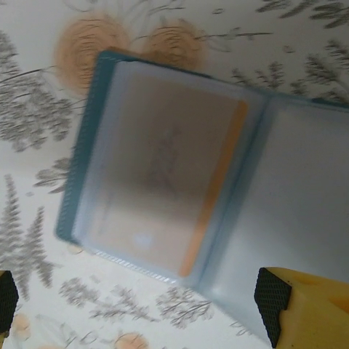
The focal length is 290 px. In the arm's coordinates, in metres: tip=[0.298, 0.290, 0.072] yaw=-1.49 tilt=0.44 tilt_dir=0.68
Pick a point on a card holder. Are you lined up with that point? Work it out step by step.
Card holder: pixel (189, 189)
Where the gripper would land: (159, 239)
Error right in the picture: about 0.014 m
Error up in the picture: about 0.025 m
Picture right, in the arm's axes = (cos(yaw), sin(yaw)) = (cos(-1.49), sin(-1.49)) = (0.081, -0.997)
Picture up, in the arm's axes = (-sin(yaw), cos(yaw)) = (0.997, 0.081)
Move = error right * picture right + error up * picture up = 0.014 * (0.081, -0.997) + 0.025 * (0.997, 0.081) = (0.026, -0.012) m
New position = tip + move = (0.298, 0.290) + (0.026, -0.012) = (0.324, 0.278) m
Distance to move = sqrt(0.026^2 + (-0.012)^2) = 0.029 m
Lined up (within 0.02 m)? 0.029 >= 0.02, so no
